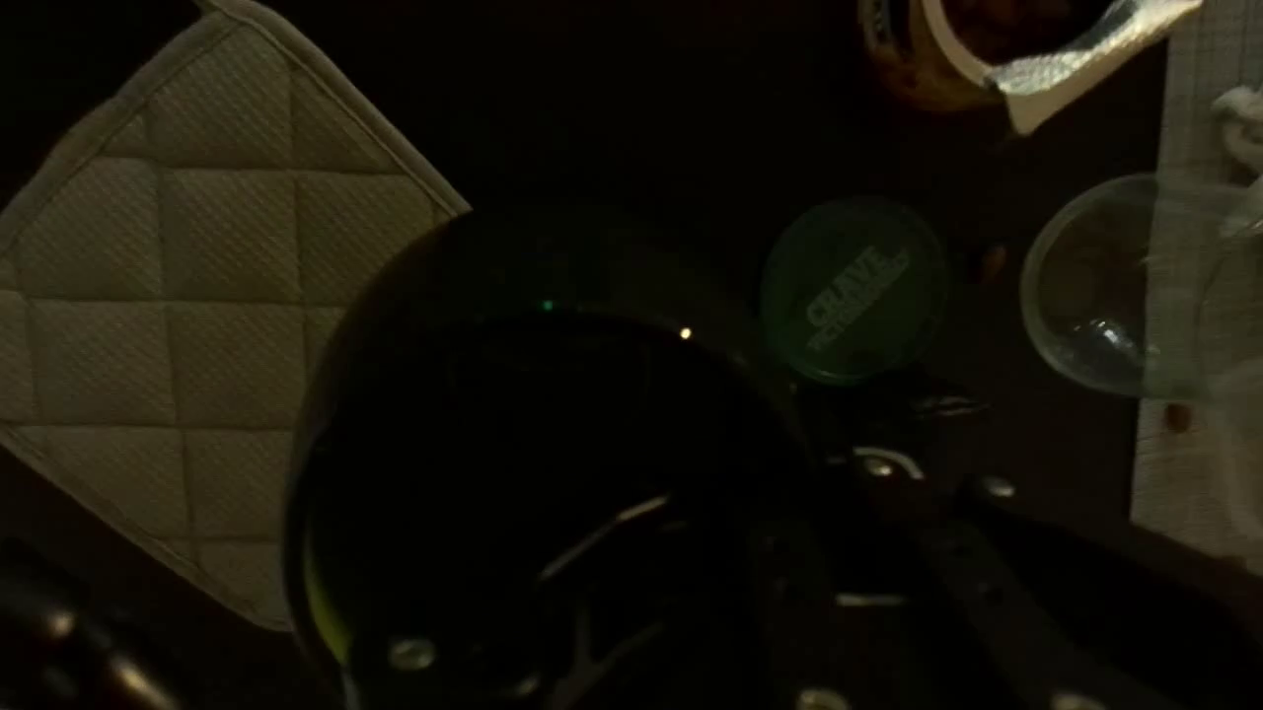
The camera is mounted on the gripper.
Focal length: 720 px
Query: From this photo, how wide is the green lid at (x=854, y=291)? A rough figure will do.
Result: 9 cm, roughly.
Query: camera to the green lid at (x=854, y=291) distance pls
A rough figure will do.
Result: 33 cm.
